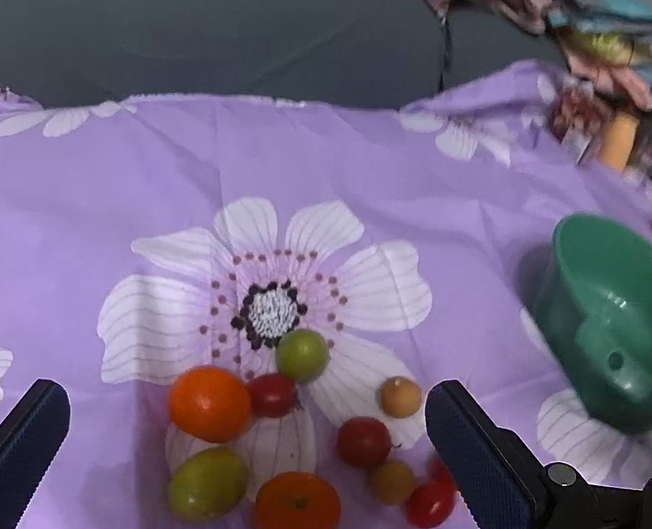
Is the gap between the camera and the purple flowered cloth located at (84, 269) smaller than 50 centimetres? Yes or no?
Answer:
yes
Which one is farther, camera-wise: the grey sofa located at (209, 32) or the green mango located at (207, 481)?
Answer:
the grey sofa
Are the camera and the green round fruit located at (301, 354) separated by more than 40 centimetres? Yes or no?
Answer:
no
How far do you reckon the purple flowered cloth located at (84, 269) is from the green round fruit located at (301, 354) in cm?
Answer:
17.4 centimetres
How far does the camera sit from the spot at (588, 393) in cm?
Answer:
24.6 centimetres
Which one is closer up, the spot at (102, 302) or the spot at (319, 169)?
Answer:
the spot at (102, 302)
